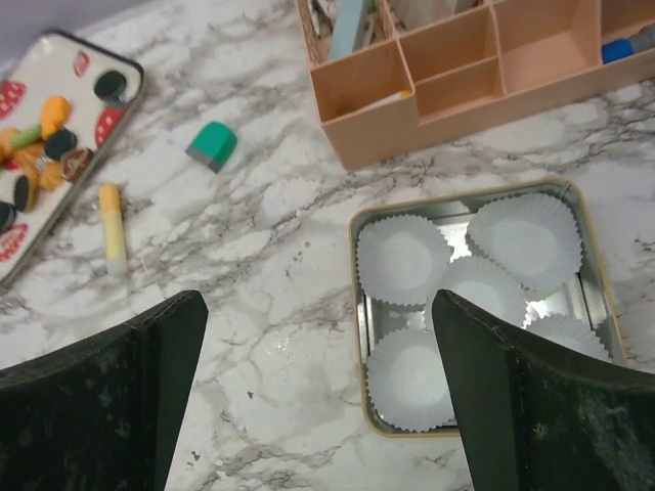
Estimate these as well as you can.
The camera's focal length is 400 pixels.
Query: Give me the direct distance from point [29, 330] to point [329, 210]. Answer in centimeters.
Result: 39.3 cm
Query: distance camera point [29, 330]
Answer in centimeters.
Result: 47.8 cm
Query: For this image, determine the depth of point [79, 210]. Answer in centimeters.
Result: 51.2 cm
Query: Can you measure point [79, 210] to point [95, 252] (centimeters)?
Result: 7.1 cm
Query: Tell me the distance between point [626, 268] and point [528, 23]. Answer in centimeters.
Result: 23.1 cm
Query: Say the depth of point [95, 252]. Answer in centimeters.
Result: 48.5 cm
